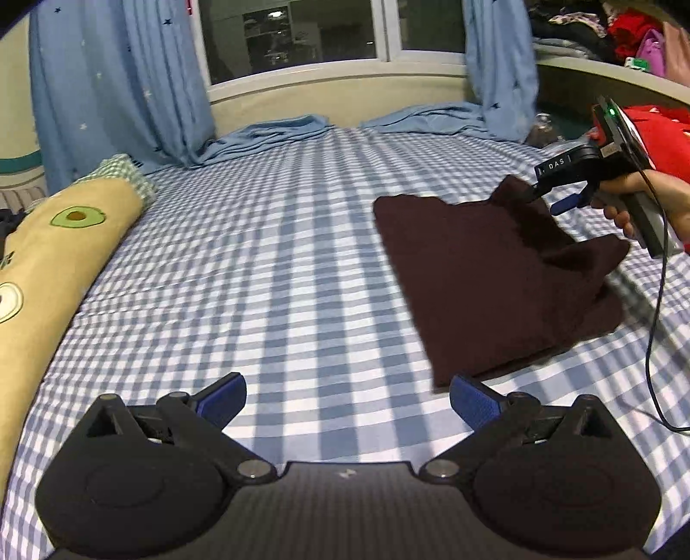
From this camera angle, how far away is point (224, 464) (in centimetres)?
6.0

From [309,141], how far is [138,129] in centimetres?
75.2

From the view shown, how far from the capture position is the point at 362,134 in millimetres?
1112

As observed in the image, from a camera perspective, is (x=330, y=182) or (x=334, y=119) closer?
(x=330, y=182)

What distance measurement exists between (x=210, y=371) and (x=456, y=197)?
54.5 centimetres

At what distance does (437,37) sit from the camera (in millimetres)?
1069

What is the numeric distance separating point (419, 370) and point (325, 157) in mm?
791

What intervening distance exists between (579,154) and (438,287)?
23.6cm

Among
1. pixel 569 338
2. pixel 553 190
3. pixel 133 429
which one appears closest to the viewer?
pixel 133 429

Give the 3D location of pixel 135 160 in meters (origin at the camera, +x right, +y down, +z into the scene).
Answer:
(-0.984, -0.633, 1.136)

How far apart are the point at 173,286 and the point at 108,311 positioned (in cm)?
13.8

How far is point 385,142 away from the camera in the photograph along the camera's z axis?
97.9 cm

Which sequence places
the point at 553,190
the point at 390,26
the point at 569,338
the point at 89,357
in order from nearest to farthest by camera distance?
the point at 569,338, the point at 89,357, the point at 553,190, the point at 390,26

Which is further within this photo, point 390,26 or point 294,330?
point 390,26

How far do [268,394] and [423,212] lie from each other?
1.258 ft

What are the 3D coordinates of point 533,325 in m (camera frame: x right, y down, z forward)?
(0.207, 0.031, 0.311)

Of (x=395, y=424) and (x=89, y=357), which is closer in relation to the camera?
(x=395, y=424)

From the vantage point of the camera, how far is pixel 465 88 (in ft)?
3.808

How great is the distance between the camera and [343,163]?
839 millimetres

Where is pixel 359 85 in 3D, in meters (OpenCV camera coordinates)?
(0.049, -0.911, 1.150)

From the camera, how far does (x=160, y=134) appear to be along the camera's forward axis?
1.005 m

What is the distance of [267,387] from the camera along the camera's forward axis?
1.001ft

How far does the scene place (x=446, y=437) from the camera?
24.5 cm
